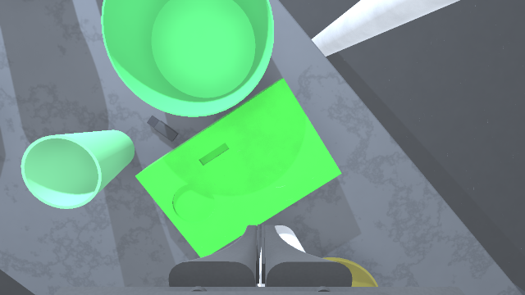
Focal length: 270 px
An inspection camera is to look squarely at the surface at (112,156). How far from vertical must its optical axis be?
84 deg
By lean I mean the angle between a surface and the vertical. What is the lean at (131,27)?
11 deg
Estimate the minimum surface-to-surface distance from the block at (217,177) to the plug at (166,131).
1.0 cm
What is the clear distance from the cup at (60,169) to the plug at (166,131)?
3.4 cm
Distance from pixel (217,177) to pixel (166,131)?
9.7 cm
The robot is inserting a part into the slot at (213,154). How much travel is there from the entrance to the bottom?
0.5 cm
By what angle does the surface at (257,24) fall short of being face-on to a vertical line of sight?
77 deg
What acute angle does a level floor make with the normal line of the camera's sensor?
78 deg
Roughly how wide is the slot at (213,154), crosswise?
0.9 cm
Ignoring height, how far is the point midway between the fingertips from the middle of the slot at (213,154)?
5.1 cm
